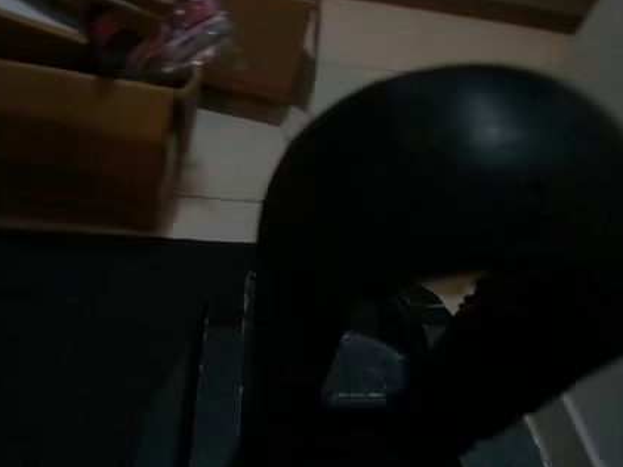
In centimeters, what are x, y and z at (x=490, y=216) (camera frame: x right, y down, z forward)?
(1.4, -0.1, 4.7)

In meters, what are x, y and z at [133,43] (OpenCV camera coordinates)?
(-0.280, -0.301, 0.927)

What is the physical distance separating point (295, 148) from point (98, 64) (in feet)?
3.07

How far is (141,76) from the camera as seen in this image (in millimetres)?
939

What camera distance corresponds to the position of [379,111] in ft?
0.17

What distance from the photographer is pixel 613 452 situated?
93.2cm

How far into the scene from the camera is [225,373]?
7.0 centimetres

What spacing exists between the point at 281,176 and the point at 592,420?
3.435 feet

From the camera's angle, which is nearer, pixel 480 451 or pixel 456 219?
pixel 456 219

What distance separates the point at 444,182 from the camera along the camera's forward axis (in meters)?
0.05

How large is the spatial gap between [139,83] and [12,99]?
0.608ft

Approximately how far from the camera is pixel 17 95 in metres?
0.85

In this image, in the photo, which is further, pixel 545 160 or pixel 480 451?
pixel 480 451

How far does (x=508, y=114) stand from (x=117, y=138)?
3.044 feet

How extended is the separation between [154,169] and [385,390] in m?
0.94

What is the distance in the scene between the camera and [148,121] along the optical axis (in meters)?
0.90

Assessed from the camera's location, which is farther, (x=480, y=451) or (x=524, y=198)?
(x=480, y=451)

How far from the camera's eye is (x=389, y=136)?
49 millimetres

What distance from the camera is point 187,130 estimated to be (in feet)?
3.35

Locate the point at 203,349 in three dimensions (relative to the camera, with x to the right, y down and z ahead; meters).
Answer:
(-0.013, 0.014, 0.073)
